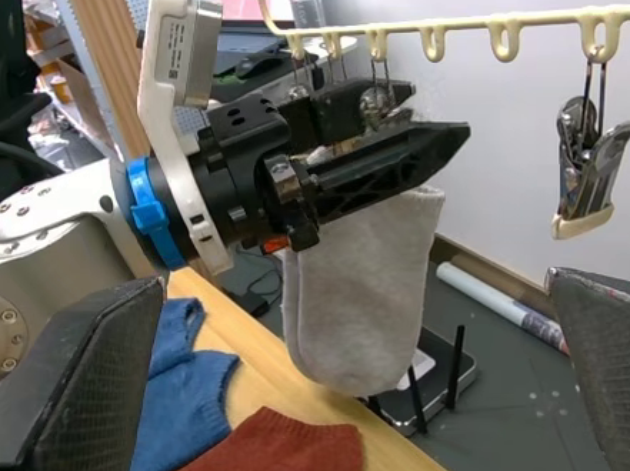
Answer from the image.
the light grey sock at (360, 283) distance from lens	33.6 cm
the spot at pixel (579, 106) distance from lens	18.5 cm
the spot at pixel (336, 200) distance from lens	23.2 cm
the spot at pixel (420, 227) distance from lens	31.9 cm
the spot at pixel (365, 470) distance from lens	35.0 cm
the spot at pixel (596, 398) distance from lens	9.0 cm
